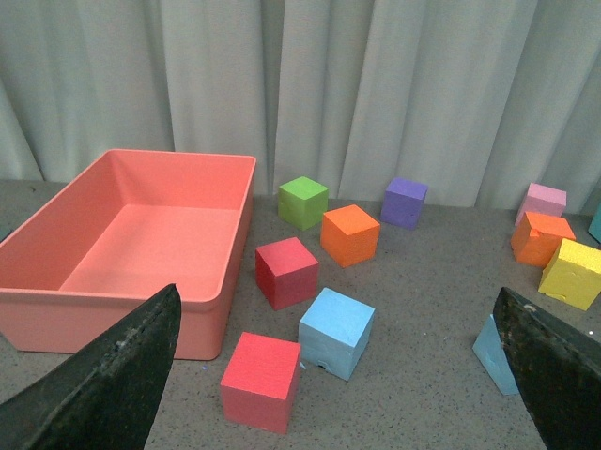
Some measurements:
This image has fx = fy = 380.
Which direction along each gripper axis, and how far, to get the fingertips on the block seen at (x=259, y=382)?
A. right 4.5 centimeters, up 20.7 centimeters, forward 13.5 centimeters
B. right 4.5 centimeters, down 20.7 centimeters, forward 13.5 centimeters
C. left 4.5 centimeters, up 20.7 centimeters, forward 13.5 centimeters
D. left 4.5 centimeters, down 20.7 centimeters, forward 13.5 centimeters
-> D. left 4.5 centimeters, down 20.7 centimeters, forward 13.5 centimeters
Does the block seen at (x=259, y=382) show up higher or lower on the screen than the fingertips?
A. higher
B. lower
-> B. lower
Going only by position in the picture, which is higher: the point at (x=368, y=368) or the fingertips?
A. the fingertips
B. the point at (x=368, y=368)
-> A. the fingertips
